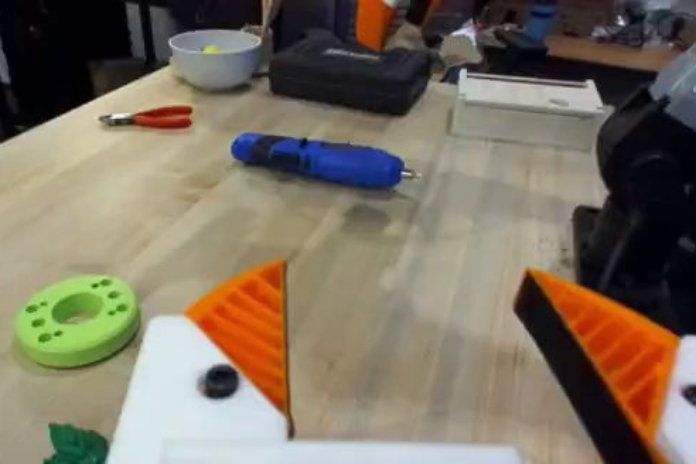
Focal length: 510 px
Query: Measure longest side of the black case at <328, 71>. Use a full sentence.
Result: In real life, the black case at <328, 71> is about 25.2 cm long.
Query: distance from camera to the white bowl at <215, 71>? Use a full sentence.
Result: The white bowl at <215, 71> is at a depth of 81.7 cm.
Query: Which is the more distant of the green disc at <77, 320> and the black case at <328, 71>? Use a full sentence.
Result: Of the green disc at <77, 320> and the black case at <328, 71>, the one farther from the camera is the black case.
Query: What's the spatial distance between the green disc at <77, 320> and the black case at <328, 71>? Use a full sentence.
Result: Going straight from the green disc at <77, 320> to the black case at <328, 71> covers 55.7 cm.
